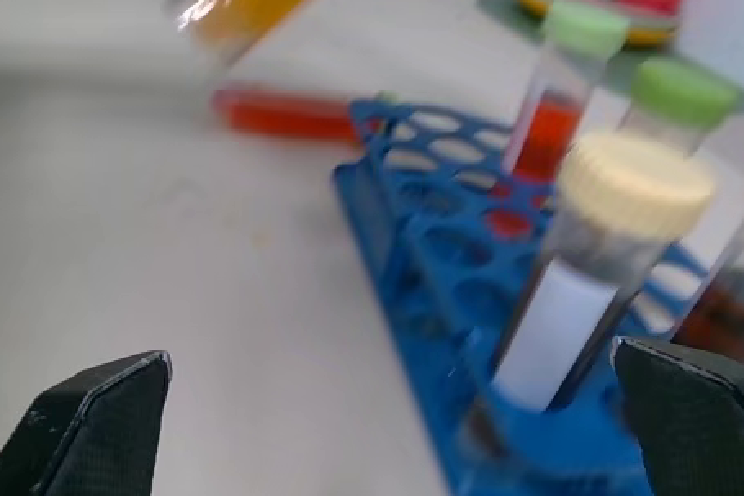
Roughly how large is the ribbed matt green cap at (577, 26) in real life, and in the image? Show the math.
Physical size ≈ 3.4 cm
Endpoints: (546, 17), (623, 40)
Apparent size = √((623 - 546)² + (40 - 17)²) = 80 px
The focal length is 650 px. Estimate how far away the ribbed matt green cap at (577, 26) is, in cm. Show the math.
Depth = focal length × physical size / apparent size = 650 × 3.4 / 80 = 27.6 cm
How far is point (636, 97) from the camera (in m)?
0.222
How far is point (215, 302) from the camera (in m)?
0.261
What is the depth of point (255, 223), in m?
0.311
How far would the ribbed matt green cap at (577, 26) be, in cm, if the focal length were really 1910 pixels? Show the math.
Depth = focal length × physical size / apparent size = 1910 × 3.4 / 80 = 81.2 cm
